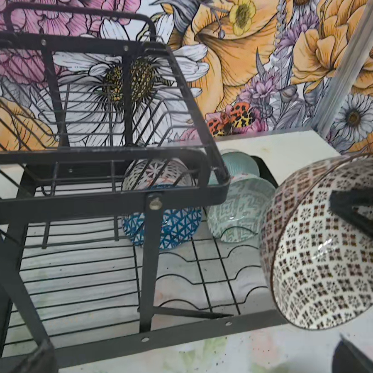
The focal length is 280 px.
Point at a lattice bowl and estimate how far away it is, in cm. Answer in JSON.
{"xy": [317, 271], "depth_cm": 22.8}
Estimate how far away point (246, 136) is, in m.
0.765
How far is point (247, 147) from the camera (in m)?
0.687
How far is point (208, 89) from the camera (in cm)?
62.7
